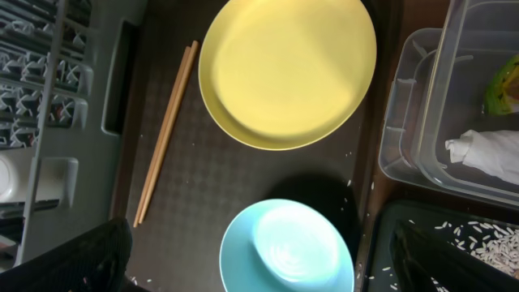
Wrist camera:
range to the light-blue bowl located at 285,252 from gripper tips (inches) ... 7.6
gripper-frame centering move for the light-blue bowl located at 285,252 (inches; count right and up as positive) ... (1.1, -5.6)
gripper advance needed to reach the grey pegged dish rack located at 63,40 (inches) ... 9.0
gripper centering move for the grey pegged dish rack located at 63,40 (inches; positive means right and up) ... (-8.3, 2.2)
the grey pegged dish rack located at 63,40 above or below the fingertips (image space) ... above
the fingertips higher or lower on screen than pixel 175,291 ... higher
